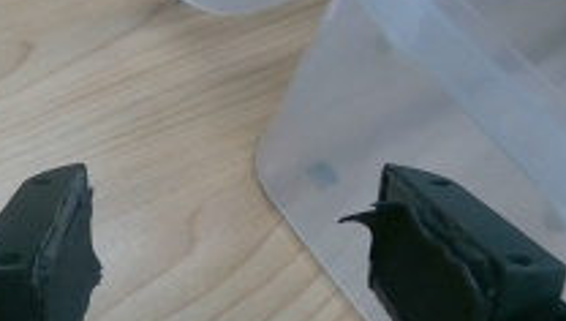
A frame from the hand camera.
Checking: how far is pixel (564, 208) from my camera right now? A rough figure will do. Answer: 14 centimeters
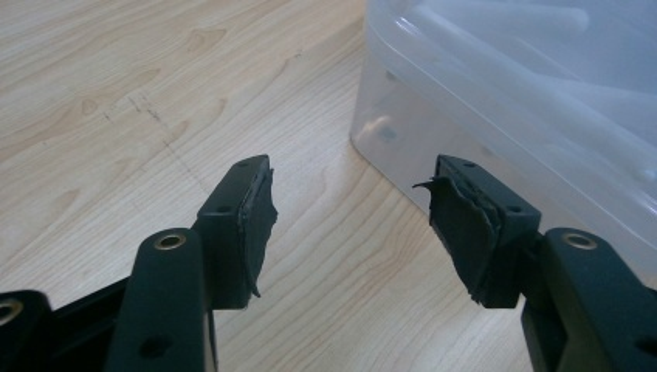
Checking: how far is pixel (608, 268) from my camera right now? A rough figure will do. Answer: 6 centimeters
